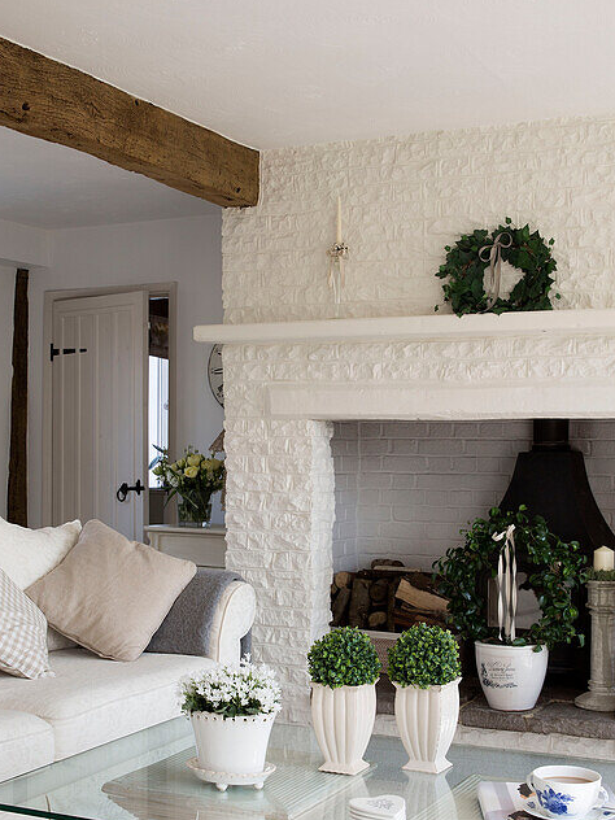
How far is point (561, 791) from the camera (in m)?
2.236
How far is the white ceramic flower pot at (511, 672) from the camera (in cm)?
458.2
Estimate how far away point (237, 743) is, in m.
2.543
